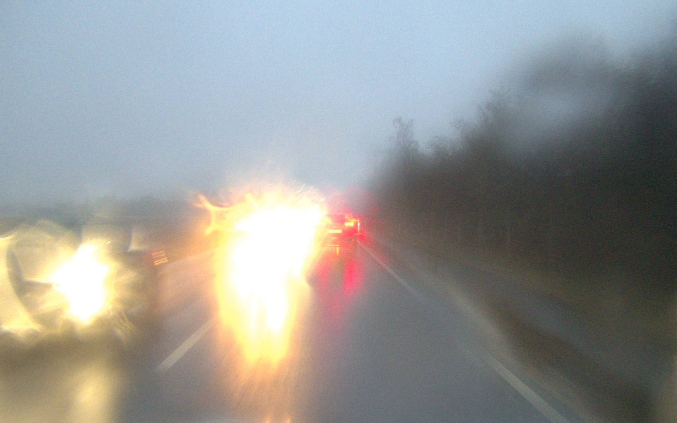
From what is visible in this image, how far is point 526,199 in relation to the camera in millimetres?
24805

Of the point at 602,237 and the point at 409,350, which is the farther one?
the point at 602,237

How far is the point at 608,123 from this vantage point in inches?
795

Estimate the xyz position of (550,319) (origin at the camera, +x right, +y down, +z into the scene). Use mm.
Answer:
(3446, 1677, 10585)

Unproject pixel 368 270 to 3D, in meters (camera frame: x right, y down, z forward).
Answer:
(1.15, 2.12, 24.68)

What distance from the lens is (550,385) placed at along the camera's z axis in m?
6.19

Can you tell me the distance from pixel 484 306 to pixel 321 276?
13.5 meters

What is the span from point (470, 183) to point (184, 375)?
93.8 feet

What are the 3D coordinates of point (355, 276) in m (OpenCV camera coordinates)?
(0.65, 2.36, 24.75)

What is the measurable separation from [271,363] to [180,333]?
157cm

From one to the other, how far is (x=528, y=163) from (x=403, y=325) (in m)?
19.8

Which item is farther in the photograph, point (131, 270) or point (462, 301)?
point (462, 301)

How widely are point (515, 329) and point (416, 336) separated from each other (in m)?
1.61

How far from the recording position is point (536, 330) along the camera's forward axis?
8.93 meters

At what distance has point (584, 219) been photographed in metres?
19.8

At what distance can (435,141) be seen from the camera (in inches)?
1874

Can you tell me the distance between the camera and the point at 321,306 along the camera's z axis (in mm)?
24493

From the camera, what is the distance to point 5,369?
28.0ft

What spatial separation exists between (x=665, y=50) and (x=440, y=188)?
27.3 meters

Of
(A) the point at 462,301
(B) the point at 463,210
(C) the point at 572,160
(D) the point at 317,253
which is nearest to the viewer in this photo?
(A) the point at 462,301

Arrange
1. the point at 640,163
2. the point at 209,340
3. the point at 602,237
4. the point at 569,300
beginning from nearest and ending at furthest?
1. the point at 209,340
2. the point at 569,300
3. the point at 640,163
4. the point at 602,237

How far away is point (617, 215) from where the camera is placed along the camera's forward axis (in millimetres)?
16402

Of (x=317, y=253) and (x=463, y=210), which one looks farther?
(x=463, y=210)
